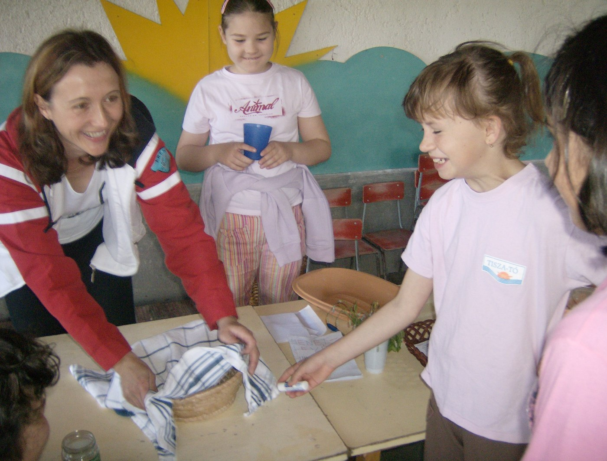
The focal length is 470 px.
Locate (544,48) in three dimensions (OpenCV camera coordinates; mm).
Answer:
(2182, -1648, 4234)

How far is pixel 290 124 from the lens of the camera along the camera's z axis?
2281 millimetres

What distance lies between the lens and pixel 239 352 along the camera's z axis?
1.17 metres

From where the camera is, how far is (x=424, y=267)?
1.24m

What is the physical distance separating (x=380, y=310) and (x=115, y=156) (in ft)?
3.04

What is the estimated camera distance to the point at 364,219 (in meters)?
4.02

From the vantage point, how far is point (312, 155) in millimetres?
2244

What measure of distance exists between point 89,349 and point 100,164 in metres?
0.58

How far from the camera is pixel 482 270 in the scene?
1093mm

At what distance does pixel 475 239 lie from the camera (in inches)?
43.9

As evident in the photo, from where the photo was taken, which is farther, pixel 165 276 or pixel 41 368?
pixel 165 276

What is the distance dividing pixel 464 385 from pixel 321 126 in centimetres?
157

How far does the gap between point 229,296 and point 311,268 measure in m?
2.37

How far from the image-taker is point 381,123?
3.86 meters

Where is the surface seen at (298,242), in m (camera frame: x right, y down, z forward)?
(-0.02, 0.06, 2.22)

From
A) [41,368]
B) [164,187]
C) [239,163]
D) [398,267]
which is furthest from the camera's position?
[398,267]

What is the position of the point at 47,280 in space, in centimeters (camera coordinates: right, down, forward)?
(-67, 13, 123)

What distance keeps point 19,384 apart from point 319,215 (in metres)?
1.68

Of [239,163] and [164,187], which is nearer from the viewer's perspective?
[164,187]

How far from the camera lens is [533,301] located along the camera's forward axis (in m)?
1.03

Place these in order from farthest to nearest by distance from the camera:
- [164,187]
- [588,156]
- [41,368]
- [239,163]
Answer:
[239,163] → [164,187] → [41,368] → [588,156]

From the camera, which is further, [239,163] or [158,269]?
[158,269]

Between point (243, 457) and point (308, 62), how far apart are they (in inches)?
118
